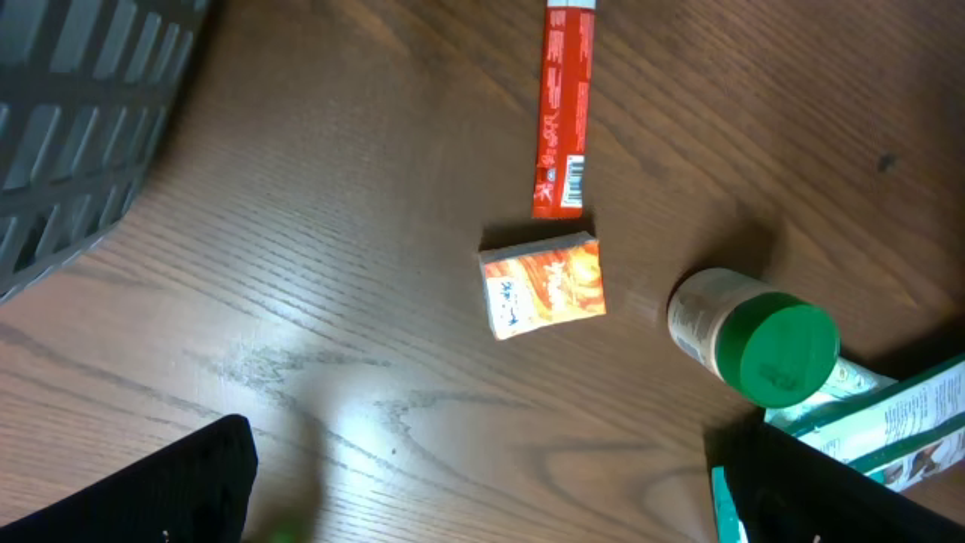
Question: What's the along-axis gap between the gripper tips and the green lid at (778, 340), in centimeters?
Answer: About 16.2 cm along the axis.

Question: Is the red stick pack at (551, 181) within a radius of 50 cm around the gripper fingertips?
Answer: yes

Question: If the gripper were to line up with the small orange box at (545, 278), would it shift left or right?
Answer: Right, as far as I can tell.

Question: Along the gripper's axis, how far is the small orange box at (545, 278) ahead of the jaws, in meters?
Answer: Around 0.195 m to go.

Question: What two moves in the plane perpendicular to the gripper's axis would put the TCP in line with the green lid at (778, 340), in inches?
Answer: Move the gripper 6.6 in to the right and 3.3 in down.

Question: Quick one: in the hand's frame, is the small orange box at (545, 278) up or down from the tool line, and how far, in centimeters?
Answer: Go 6.2 cm down.

